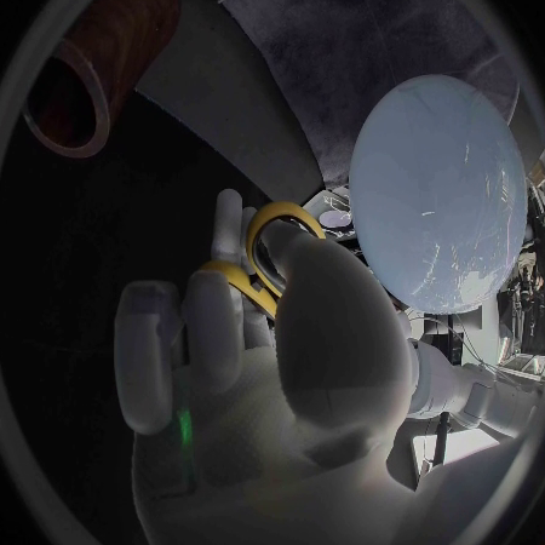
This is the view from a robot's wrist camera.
The spot at pixel <367, 150> appears at a camera distance of 10.3 centimeters.
In the comparison between the spot at pixel <379, 206> and the spot at pixel <337, 191>, the closer to the camera is the spot at pixel <379, 206>.
A string stretched from the spot at pixel <326, 218> to the spot at pixel <400, 208> would measure 32.1 centimeters.
In camera coordinates, the spot at pixel <326, 218> has a depth of 39.6 centimeters.
In this image, the depth of the spot at pixel <400, 208> is roughly 8.8 centimeters.
The distance separating the spot at pixel <379, 206> and the spot at pixel <337, 191> is roughly 22.0 centimeters.
